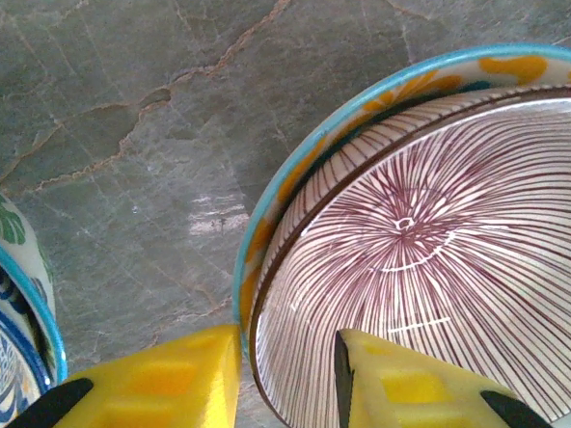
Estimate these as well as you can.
**Question:** Depth of pixel <373, 242> from the viewer (cm)?
**Answer:** 12.6cm

**Question:** Depth order question: does pixel <424, 331> come after pixel <134, 57> going away from the camera?
**Answer:** yep

**Question:** In three-dimensional space, how far apart are the stone table at <123, 93> and the striped bowl at <432, 239> (cm)?
**Answer:** 11.2cm

**Question:** Estimate the distance between the camera and the stone table at <123, 93>. Measure in cm.
**Answer:** 11.9cm

**Question:** From where this photo was taken, how far away is the striped bowl at <432, 239> (cm)?
**Answer:** 12.9cm

**Question:** Where along the depth axis is pixel <121, 125>, counting from the camera (cm)?
**Answer:** 12.3cm

